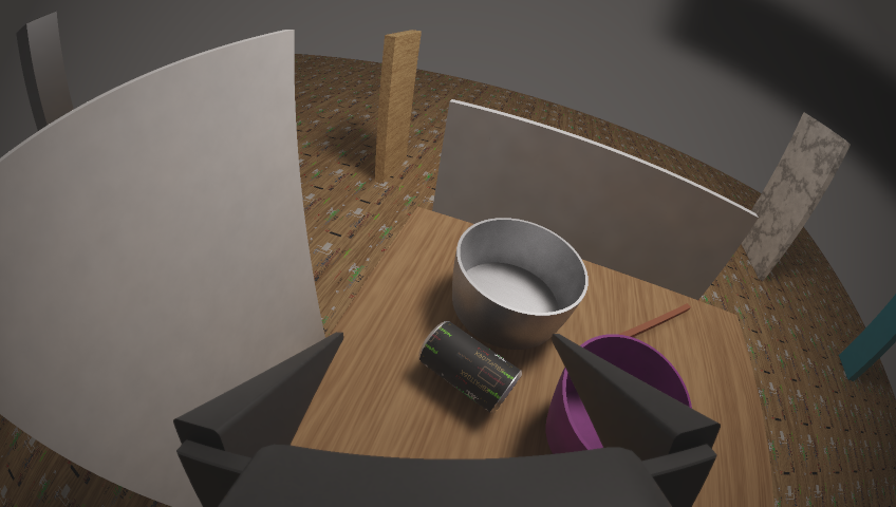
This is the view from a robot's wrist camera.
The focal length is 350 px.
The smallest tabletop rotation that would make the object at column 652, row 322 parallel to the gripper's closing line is 21°.
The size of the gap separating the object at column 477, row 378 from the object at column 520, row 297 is 0.030 m.
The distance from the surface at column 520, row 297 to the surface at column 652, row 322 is 0.260 m.
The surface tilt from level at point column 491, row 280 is 0°.
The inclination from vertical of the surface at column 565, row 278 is 5°.
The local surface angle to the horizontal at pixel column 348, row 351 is 0°.
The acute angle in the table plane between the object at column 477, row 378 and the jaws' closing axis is 37°.
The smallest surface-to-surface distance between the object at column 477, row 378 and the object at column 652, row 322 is 0.187 m.
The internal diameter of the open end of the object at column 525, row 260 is 0.194 m.
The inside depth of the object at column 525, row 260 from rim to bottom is 0.092 m.
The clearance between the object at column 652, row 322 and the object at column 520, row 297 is 0.080 m.
